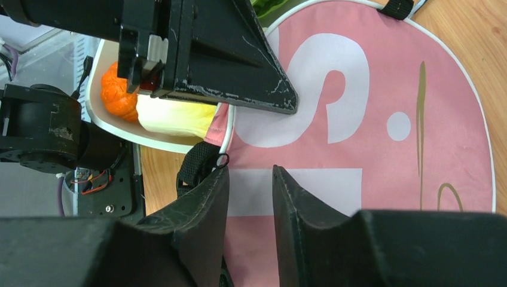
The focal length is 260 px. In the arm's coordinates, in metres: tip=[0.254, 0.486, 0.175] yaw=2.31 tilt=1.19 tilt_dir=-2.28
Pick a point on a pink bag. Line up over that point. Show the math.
Pink bag: at (382, 146)
Where the gripper would land: (244, 174)
Offset right in the picture ≈ 0.089 m
Offset up in the picture ≈ 0.026 m
Picture right, in the arm's axes = (cos(yaw), sin(yaw)) = (cos(2.31), sin(2.31)) = (-0.674, 0.739)
Picture up, in the arm's axes = (-sin(yaw), cos(yaw)) = (-0.739, -0.674)
Move = offset right * picture right + offset up * picture up = 0.089 * (-0.674, 0.739) + 0.026 * (-0.739, -0.674) = (-0.079, 0.048) m
Goal = tip + move = (0.254, 0.486) + (-0.079, 0.048) = (0.175, 0.534) m
Length of the move = sqrt((-0.079)^2 + 0.048^2) = 0.092 m
Lined up before moving (within 0.02 m)? 0.092 >= 0.02, so no
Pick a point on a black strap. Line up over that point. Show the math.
Black strap: at (400, 13)
Where the gripper would land: (244, 174)
Offset right in the picture ≈ 0.112 m
Offset up in the picture ≈ 0.126 m
Picture right, in the arm's axes = (cos(yaw), sin(yaw)) = (cos(2.31), sin(2.31)) = (-0.674, 0.739)
Picture up, in the arm's axes = (-sin(yaw), cos(yaw)) = (-0.739, -0.674)
Move = offset right * picture right + offset up * picture up = 0.112 * (-0.674, 0.739) + 0.126 * (-0.739, -0.674) = (-0.169, -0.002) m
Goal = tip + move = (0.254, 0.486) + (-0.169, -0.002) = (0.085, 0.484) m
Length of the move = sqrt((-0.169)^2 + (-0.002)^2) = 0.169 m
Lined up before moving (within 0.02 m)? 0.169 >= 0.02, so no
